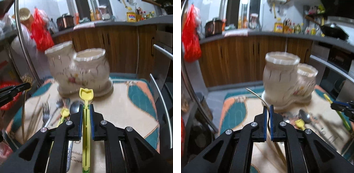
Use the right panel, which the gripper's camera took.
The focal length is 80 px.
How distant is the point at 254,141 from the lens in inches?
2.53

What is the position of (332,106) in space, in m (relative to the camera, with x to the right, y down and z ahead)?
(0.166, 0.050, 0.156)

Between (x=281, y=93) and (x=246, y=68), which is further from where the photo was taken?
(x=246, y=68)

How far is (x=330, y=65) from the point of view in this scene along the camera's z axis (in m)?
0.40

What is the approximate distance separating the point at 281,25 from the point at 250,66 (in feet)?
3.01

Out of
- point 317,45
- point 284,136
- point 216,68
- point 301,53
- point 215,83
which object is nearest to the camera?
point 284,136

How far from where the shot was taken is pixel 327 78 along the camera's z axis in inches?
19.02

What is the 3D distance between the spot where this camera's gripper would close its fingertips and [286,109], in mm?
134

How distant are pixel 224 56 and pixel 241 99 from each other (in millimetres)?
840

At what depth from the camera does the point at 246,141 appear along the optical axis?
0.170ft

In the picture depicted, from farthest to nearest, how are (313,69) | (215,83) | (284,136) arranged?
(215,83) → (313,69) → (284,136)

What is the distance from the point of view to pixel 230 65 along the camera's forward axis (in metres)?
0.95

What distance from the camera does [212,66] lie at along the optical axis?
34.25 inches

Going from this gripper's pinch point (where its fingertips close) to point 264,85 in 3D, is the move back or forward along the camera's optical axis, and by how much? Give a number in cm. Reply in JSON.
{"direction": "forward", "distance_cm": 8.6}

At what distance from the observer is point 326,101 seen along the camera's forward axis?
0.27 metres

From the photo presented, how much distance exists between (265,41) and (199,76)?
966mm

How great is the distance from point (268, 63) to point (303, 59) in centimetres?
67.5

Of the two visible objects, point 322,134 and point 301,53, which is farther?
point 301,53

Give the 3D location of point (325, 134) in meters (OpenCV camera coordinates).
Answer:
(0.164, 0.135, 0.159)

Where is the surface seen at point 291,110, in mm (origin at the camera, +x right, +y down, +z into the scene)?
(76, 74, 245)

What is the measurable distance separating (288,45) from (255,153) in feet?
3.58

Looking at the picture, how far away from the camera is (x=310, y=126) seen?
0.19 metres

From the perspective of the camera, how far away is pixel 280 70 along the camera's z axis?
6.77 inches

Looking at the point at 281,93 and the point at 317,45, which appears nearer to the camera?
the point at 281,93

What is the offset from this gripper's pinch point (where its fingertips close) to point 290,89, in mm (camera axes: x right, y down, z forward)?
(52, -31, 63)

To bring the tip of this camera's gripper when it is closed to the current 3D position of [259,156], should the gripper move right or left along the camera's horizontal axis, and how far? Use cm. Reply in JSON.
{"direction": "left", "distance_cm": 2.1}

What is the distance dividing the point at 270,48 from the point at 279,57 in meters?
0.85
